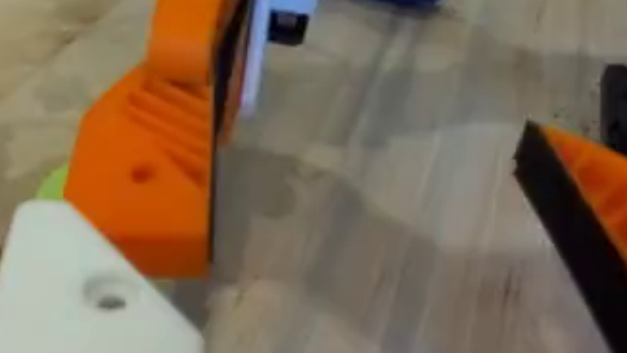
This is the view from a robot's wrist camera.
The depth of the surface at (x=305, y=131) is 47.7 cm.
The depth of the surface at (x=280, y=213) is 41.6 cm.
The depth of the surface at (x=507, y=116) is 52.3 cm.
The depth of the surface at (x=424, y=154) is 47.7 cm.
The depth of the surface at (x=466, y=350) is 36.7 cm.
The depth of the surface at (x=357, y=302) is 37.7 cm.
